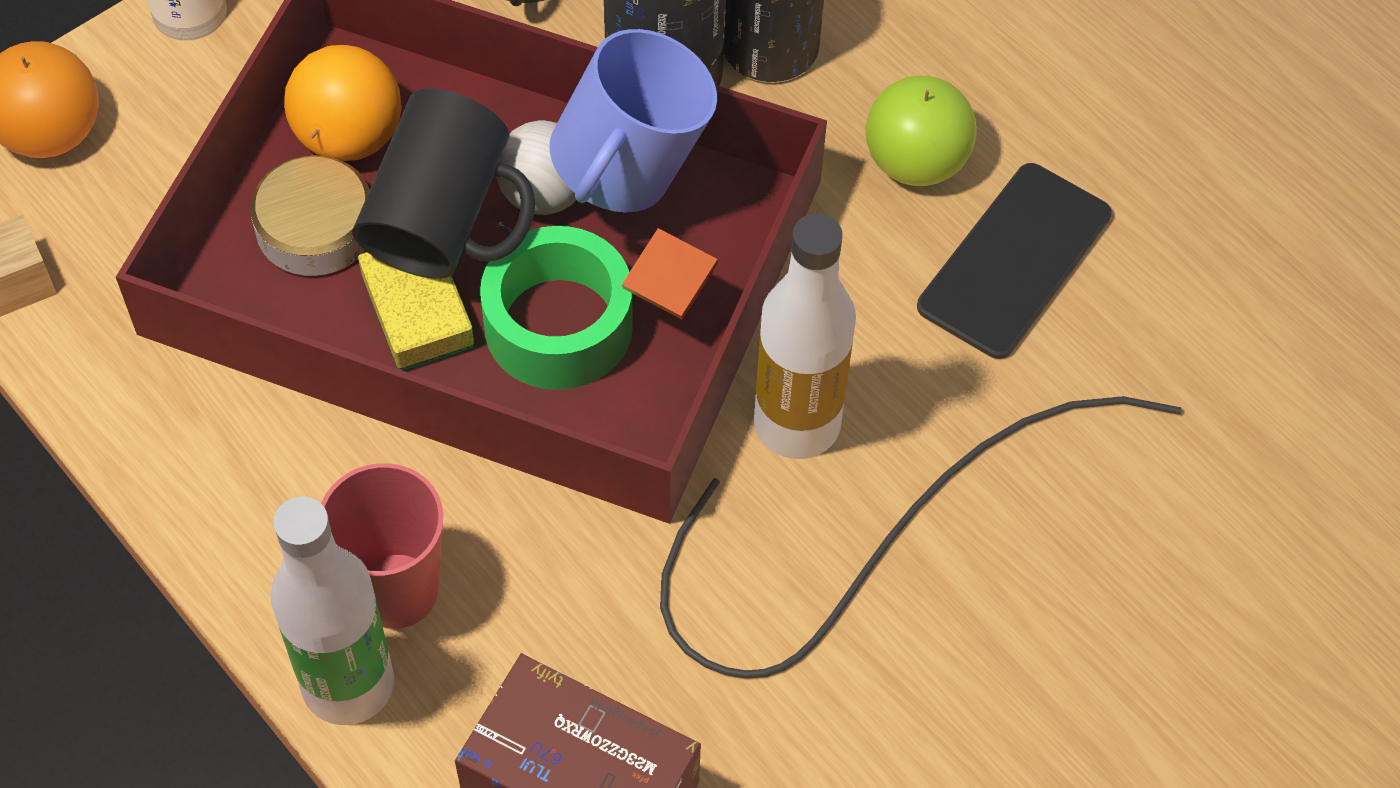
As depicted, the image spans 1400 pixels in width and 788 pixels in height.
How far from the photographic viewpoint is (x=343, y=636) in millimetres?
1386

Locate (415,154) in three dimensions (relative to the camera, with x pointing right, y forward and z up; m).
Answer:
(-0.192, 1.581, 0.161)

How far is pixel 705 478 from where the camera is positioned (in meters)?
1.591

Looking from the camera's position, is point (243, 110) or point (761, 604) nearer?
point (761, 604)

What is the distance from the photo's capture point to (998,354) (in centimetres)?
163.5

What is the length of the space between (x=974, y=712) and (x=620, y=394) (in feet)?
1.074

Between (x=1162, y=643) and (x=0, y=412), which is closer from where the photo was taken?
(x=1162, y=643)

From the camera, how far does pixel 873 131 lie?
5.495 feet

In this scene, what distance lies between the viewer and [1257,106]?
5.755ft

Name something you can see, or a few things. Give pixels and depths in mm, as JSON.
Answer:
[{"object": "cup", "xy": [391, 536], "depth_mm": 1536}, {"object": "tile", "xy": [670, 273], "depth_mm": 1598}]

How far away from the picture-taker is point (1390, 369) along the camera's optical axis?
1642 millimetres

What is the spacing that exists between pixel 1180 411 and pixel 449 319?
1.663 feet

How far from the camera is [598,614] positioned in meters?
1.539

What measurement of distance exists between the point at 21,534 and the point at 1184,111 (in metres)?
1.248

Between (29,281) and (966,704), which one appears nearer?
(966,704)

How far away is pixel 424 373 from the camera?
1.624m

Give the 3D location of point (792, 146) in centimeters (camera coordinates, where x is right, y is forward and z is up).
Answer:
(6.6, 168.1, 17.7)

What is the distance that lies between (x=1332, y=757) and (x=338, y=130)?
2.608ft
